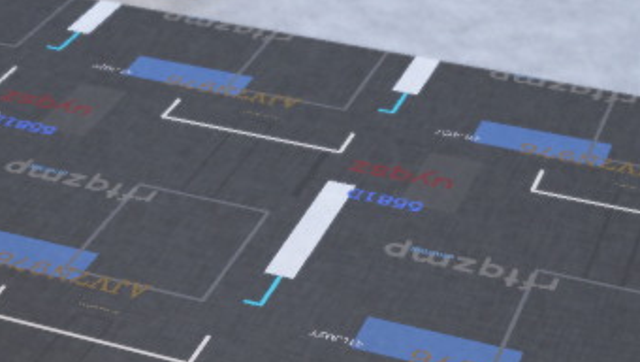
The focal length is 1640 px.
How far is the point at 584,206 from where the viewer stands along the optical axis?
78.9 cm

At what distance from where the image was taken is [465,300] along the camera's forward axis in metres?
0.715

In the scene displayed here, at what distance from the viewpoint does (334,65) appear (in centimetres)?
91.2

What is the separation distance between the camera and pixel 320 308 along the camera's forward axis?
70.5 cm

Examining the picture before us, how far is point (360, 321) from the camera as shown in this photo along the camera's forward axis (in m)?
0.697
